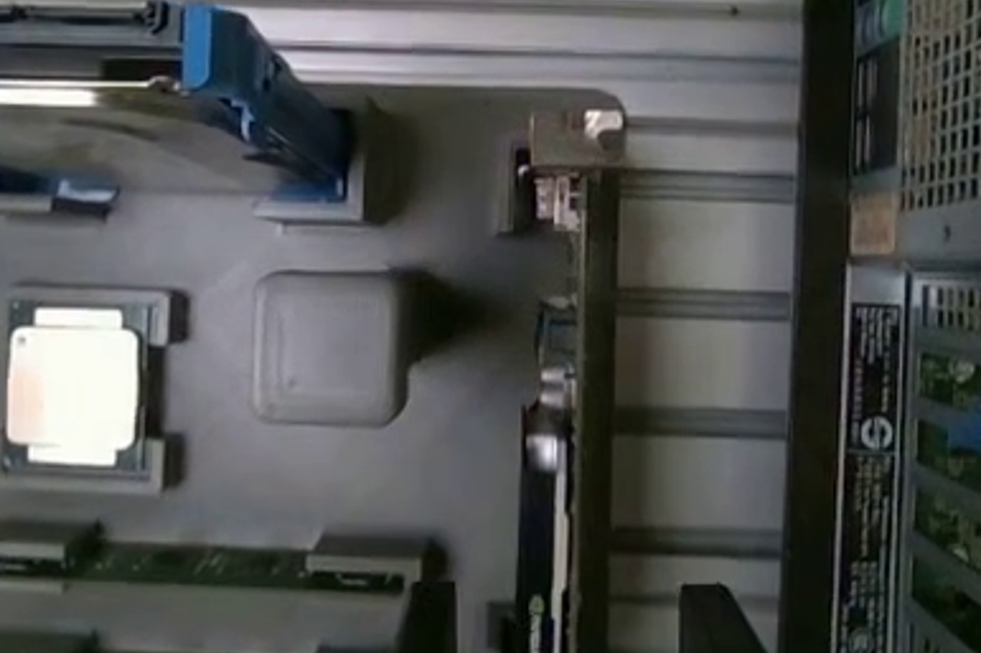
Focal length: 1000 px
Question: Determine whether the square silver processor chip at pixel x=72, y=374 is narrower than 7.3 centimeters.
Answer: Yes

